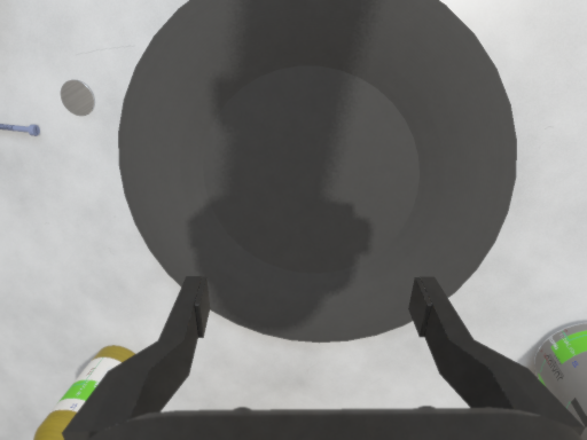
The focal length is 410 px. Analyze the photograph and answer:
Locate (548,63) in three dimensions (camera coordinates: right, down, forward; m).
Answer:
(0.137, -0.084, 0.223)

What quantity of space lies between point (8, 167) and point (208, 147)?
0.493 feet

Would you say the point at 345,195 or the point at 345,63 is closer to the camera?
the point at 345,63

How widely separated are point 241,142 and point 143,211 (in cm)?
8.1

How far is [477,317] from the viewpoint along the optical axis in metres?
0.293

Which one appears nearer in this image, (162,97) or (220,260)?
(162,97)

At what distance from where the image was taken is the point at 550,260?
269mm

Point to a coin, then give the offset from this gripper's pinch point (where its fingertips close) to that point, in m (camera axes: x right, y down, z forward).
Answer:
(77,97), offset (-0.143, -0.102, 0.122)

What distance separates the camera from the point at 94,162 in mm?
282

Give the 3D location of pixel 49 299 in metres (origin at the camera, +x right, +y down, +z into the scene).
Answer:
(-0.199, 0.065, 0.339)

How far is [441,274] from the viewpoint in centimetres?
26.7

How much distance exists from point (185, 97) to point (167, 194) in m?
0.064

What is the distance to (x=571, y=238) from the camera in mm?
261

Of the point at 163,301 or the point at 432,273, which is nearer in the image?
the point at 432,273

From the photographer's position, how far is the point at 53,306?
34.1cm

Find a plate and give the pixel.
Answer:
(317, 158)

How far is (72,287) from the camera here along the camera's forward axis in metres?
0.330

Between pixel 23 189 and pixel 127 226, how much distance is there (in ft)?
0.260

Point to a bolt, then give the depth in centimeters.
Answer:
(29,130), 27.0 centimeters

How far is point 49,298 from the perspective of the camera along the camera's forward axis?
0.338 meters
